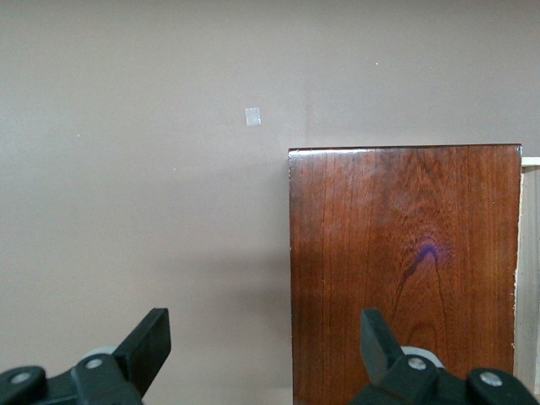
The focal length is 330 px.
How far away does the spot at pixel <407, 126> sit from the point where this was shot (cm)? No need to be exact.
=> about 56 cm
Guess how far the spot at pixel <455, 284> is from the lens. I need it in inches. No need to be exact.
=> about 15 in
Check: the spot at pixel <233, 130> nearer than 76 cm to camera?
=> yes
